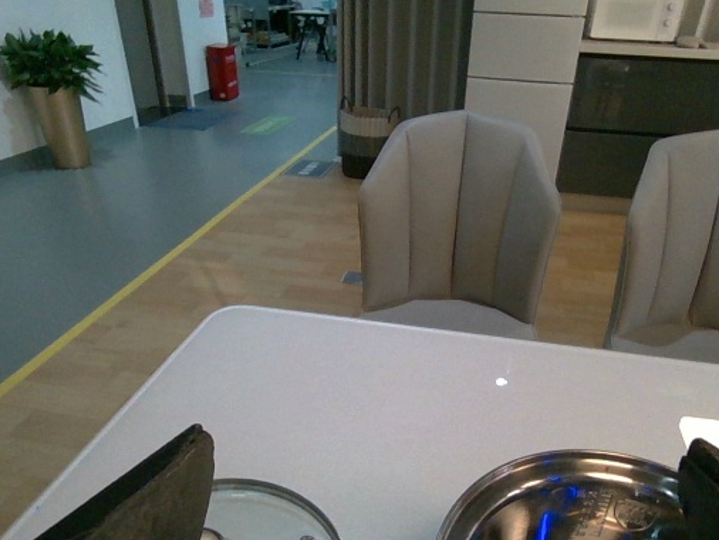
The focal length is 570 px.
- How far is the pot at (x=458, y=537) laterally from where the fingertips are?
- 1.2in to the right
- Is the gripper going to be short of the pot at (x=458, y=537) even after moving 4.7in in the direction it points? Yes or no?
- yes
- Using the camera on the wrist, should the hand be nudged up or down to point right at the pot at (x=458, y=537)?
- down
